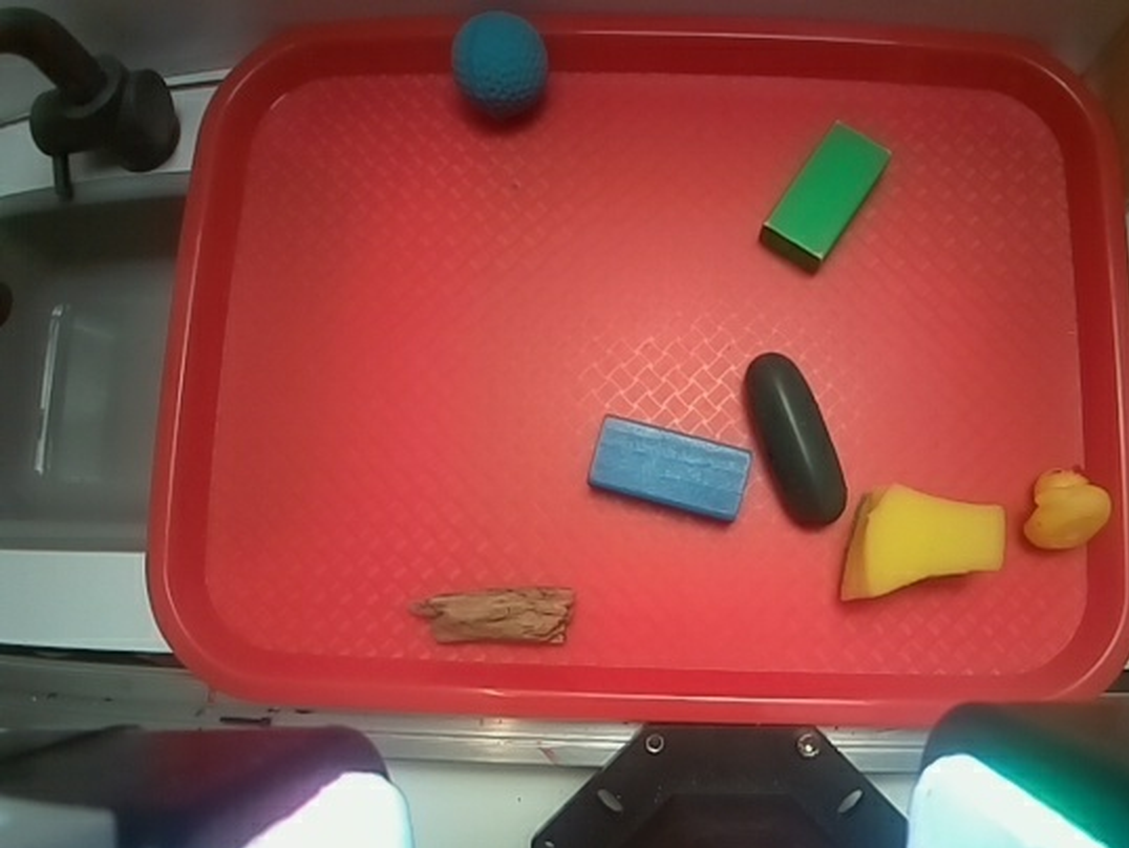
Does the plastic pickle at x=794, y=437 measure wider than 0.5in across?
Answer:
Yes.
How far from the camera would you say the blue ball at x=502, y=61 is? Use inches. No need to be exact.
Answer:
11in.
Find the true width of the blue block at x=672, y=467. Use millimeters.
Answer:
30mm.
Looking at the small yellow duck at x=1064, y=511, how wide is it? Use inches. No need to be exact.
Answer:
1in.
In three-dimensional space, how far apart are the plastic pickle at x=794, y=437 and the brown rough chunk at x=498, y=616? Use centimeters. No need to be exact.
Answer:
14cm.
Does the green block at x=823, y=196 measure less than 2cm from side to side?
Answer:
No.
